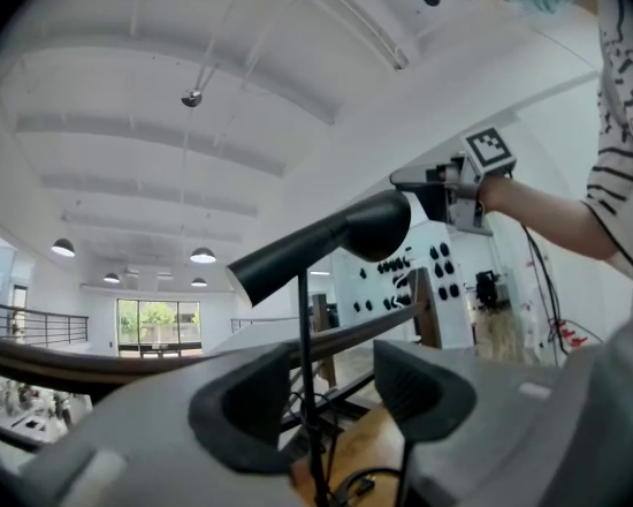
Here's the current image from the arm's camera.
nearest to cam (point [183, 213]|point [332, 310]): Point [183, 213]
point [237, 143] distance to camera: 271 cm
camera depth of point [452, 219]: 22 cm
